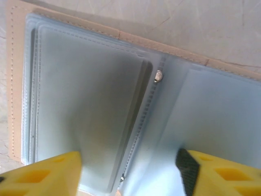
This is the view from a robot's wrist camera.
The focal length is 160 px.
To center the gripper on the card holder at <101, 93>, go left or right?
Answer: Confirmed: left.
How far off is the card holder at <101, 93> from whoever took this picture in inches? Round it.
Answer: About 3 inches from the camera.
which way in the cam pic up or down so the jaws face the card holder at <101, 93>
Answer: Up in the wrist-cam view.
